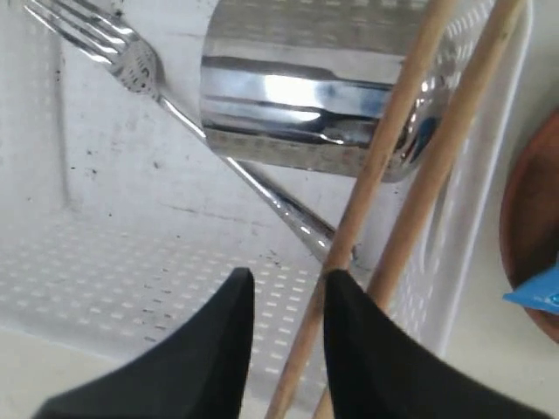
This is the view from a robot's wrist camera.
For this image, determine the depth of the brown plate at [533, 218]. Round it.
19 cm
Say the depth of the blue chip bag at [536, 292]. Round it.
17 cm
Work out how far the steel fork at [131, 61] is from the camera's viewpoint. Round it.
22 cm
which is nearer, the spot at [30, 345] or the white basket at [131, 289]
The white basket at [131, 289]
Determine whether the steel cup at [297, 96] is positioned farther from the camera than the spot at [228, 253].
Nope
